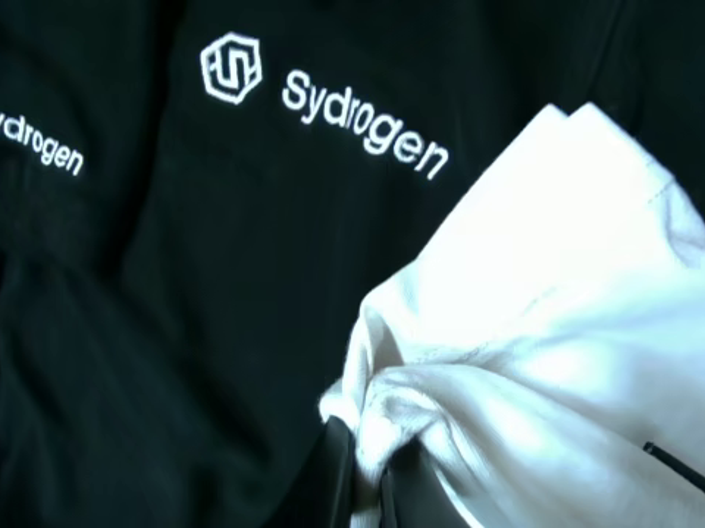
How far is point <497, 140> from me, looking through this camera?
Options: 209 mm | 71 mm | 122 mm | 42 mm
122 mm
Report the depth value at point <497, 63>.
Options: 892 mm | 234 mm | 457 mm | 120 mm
120 mm
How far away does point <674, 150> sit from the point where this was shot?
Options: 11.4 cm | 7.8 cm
11.4 cm
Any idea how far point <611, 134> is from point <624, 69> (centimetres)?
1.6 cm.
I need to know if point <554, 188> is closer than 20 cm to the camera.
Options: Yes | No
Yes
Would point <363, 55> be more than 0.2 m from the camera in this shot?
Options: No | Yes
No
